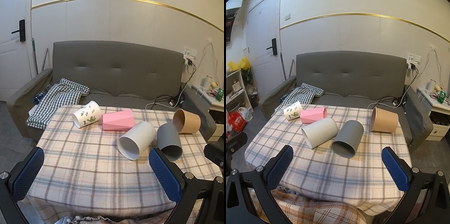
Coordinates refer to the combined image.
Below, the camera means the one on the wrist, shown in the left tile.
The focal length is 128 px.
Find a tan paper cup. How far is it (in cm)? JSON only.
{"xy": [186, 120], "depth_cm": 34.9}
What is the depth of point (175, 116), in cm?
42.7
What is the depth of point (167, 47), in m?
0.916
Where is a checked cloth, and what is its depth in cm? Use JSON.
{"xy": [58, 98], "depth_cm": 89.2}
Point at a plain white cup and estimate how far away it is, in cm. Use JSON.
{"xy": [136, 140], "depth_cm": 28.9}
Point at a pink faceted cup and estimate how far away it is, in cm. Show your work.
Location: (117, 120)
Edge pixels: (102, 124), (134, 119)
Size in the image = √((134 − 102)² + (124 − 119)²) = 32 px
Real size ≈ 9.8 cm
Distance = focal length × real size / size in the image = 128 × 9.8 / 32 = 39.2 cm
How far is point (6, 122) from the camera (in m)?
1.224
